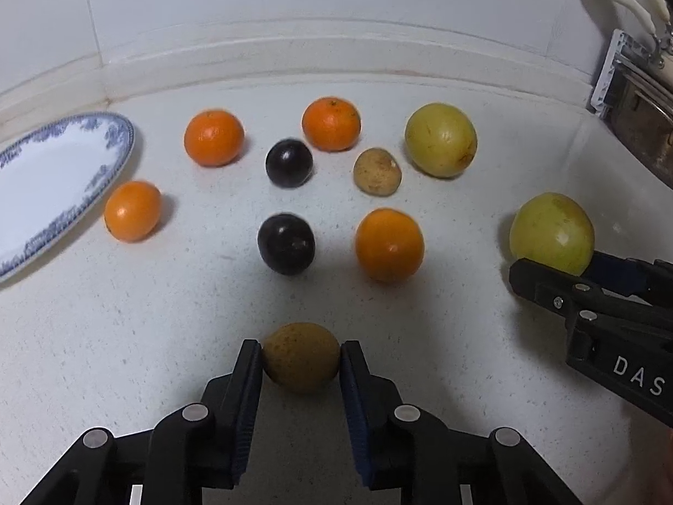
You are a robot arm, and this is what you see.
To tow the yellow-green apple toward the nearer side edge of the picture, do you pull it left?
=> no
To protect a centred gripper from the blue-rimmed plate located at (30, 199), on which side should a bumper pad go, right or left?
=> left
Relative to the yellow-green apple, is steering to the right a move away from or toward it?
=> toward
